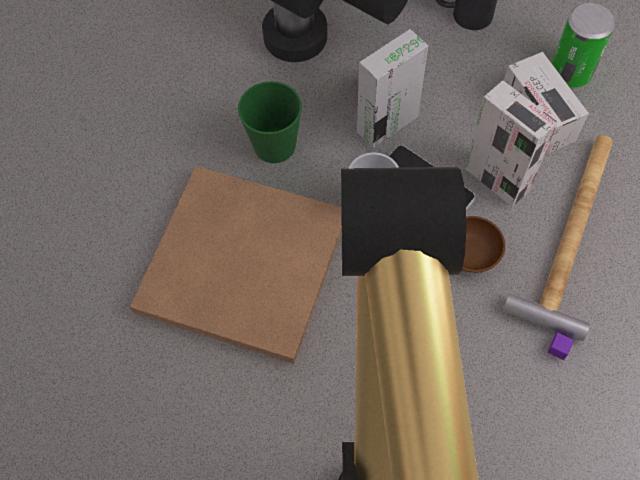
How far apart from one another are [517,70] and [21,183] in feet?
2.451

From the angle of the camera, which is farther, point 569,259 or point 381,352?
point 569,259

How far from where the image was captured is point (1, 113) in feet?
4.163

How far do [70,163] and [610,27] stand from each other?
2.655 ft

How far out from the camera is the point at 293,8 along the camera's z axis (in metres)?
1.185

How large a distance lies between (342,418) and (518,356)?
24.6cm

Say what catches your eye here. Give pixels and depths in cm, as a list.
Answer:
- bowl (482, 245): 114.6 cm
- block (560, 346): 105.9 cm

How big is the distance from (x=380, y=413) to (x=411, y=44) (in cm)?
56.5

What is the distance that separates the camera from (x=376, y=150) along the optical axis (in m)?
1.224

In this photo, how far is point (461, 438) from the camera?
1.771 feet

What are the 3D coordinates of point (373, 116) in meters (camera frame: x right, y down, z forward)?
(0.075, -0.174, 1.154)

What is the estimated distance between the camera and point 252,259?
112.5 cm

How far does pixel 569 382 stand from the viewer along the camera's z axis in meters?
1.061

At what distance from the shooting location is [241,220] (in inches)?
45.37

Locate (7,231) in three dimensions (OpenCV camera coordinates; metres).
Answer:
(-0.449, -0.012, 1.177)

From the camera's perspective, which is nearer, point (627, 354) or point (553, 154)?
point (627, 354)

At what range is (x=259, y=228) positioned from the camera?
1.146 metres

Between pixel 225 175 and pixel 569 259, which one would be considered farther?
pixel 225 175
